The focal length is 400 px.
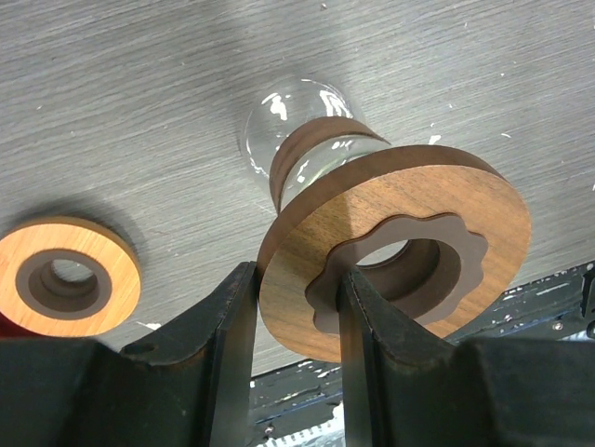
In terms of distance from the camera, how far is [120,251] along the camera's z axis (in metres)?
0.280

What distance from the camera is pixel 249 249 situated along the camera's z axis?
32.9cm

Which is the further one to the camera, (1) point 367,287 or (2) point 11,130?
(2) point 11,130

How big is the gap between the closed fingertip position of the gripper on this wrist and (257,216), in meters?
0.172

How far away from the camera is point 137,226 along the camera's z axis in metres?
0.299

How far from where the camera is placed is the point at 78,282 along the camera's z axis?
309 millimetres

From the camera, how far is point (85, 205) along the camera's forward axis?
0.930 feet

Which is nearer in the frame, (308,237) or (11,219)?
(308,237)

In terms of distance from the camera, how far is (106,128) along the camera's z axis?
10.31 inches

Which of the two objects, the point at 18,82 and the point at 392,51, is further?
the point at 392,51

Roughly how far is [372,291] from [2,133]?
10.21 inches

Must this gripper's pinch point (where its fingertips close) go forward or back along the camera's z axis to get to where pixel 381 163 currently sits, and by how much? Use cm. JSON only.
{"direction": "back", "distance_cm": 3.2}

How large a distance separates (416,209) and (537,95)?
0.873 ft

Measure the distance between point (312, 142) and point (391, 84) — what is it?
13.3cm

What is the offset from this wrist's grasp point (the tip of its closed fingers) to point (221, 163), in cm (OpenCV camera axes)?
(-5.3, -6.2, 14.0)

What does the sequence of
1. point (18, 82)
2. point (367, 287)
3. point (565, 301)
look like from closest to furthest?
point (367, 287) → point (18, 82) → point (565, 301)

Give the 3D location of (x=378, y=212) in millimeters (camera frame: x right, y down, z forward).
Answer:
(24, -3, 121)

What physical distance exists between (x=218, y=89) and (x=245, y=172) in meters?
0.061

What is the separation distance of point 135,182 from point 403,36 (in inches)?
8.31

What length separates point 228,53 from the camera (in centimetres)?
25.6

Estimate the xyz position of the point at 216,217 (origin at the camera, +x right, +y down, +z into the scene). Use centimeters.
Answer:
(-6.2, -0.5, 30.9)

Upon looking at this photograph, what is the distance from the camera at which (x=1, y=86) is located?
238mm

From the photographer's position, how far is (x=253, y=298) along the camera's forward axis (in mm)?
137

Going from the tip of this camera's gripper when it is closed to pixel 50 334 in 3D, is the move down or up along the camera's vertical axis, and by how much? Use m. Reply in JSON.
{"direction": "down", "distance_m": 0.065}

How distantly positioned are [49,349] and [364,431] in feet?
0.227

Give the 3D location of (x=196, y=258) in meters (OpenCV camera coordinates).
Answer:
(-0.081, 0.028, 0.323)

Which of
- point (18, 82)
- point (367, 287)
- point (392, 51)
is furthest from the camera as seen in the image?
point (392, 51)
